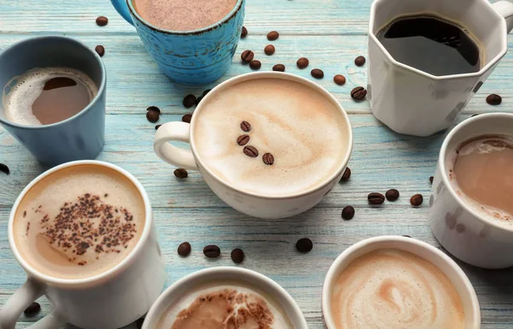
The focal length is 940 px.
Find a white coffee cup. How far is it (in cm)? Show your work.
Location: (232, 191)
Edge pixels: (155, 137), (339, 179)
Size in the image = √((339 − 155)² + (179 − 137)²) = 189 px
Real size ≈ 12.0 cm
Distance = focal length × real size ÷ size in the image = 940 × 12.0 ÷ 189 = 59.7 cm
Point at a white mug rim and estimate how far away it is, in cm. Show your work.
Location: (283, 77)
Edge pixels: (192, 116), (351, 145)
Size in the image = √((351 − 192)² + (145 − 116)²) = 162 px
Real size ≈ 10.8 cm
Distance = focal length × real size ÷ size in the image = 940 × 10.8 ÷ 162 = 62.7 cm
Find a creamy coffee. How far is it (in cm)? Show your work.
Location: (274, 133)
Edge pixels: (193, 132), (347, 142)
Size in the image = √((347 − 193)² + (142 − 132)²) = 154 px
Real size ≈ 10.2 cm
Distance = focal length × real size ÷ size in the image = 940 × 10.2 ÷ 154 = 62.3 cm
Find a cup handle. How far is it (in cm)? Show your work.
Location: (172, 149)
Edge pixels: (164, 124), (185, 168)
Size in the image = √((185 − 164)² + (168 − 124)²) = 49 px
Real size ≈ 3.2 cm
Distance = focal length × real size ÷ size in the image = 940 × 3.2 ÷ 49 = 61.4 cm
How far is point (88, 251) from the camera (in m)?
0.554
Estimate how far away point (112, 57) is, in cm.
71.3
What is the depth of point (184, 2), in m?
0.675
